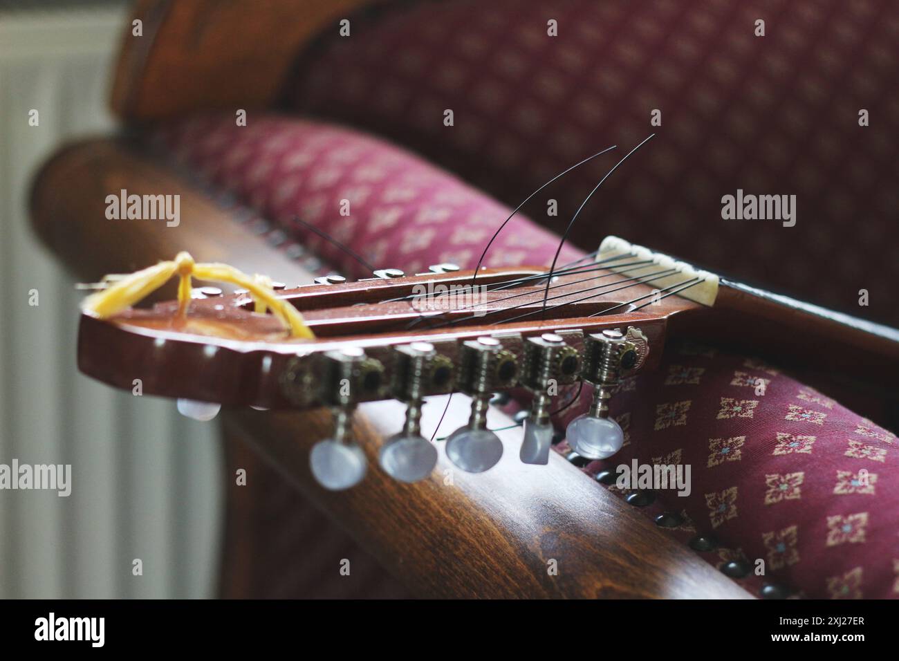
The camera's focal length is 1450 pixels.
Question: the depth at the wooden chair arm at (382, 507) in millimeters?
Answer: 466 mm

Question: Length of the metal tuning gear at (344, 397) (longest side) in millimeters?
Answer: 36 mm

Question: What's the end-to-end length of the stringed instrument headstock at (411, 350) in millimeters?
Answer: 167 mm

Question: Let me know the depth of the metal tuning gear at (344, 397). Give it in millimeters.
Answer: 359 mm

